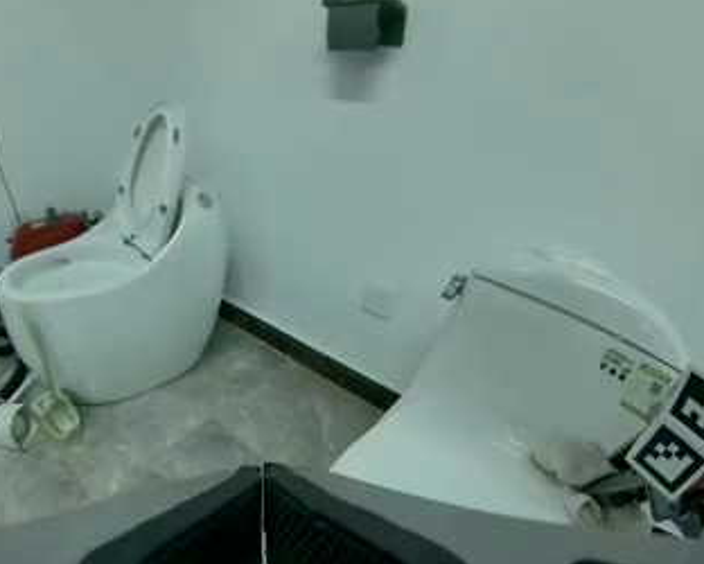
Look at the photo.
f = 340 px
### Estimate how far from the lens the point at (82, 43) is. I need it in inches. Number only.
34.4

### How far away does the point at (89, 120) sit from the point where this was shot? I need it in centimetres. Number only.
101.2

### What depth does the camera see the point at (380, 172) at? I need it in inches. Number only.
34.8

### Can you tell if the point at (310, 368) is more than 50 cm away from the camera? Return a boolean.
True

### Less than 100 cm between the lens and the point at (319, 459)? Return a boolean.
True

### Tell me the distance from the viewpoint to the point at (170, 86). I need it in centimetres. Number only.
107.8

